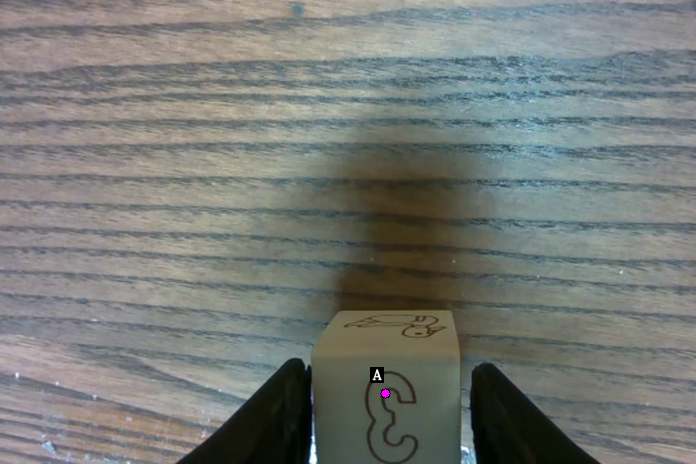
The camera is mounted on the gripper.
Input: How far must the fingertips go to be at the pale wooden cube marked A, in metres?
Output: 0.015 metres
